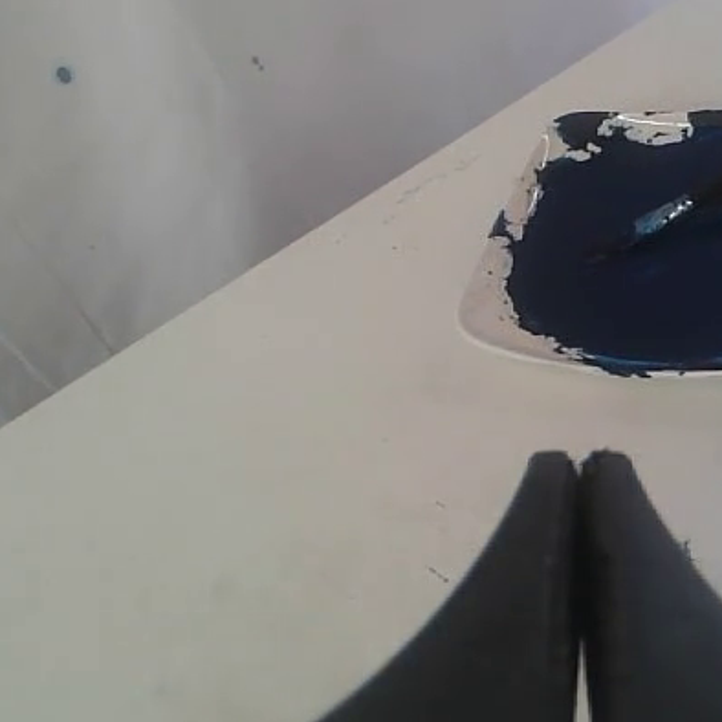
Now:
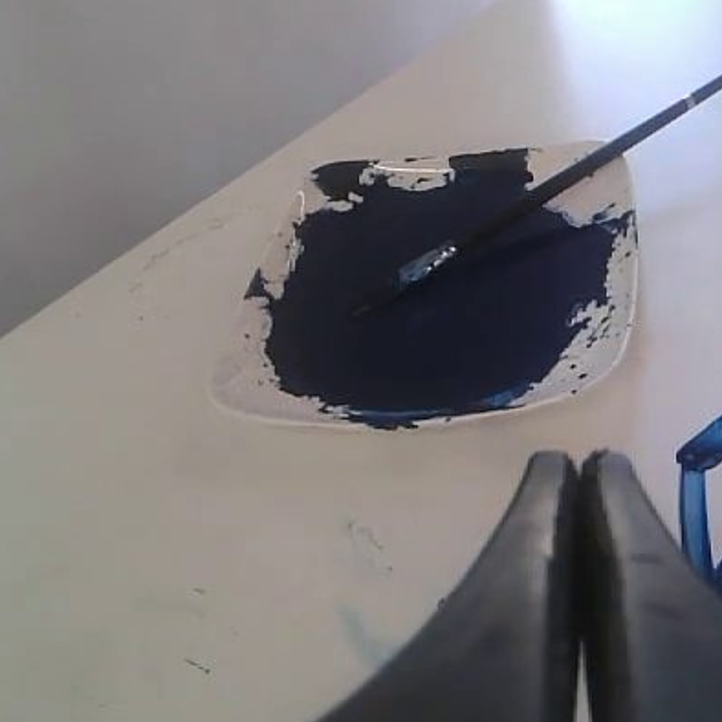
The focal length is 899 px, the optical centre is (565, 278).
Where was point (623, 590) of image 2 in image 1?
on the gripper
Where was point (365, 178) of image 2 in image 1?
[604, 129]
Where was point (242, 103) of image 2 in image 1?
[490, 50]
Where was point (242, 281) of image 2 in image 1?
[487, 220]
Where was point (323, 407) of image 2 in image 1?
[558, 347]
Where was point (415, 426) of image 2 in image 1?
[648, 375]
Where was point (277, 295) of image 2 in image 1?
[518, 237]
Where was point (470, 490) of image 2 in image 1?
[699, 445]
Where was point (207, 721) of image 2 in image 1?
hidden
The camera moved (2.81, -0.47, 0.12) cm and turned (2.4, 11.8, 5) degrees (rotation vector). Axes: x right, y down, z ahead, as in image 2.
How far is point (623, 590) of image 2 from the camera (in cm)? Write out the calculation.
In image 1: it moves with the camera, so can't triangulate
Estimated depth: about 8.3 cm
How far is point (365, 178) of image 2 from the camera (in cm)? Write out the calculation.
In image 1: (604, 129)
Lens distortion: small
Corrected for the turn = (604, 129) rotated by (-2.4, -11.8, -5) degrees = (406, 171)
Disparity in x = 406 - 365 = 41 px
Pixels from centre = 406 - 565 = -159 px
Depth = (focal length * move right - pixels from centre * move ahead) / disparity = (899 * 2.81 - (-159) * 0.12) / 41 = (2526.19 - (-19.08)) / 41 = 2545.27 / 41 = 62.1 cm
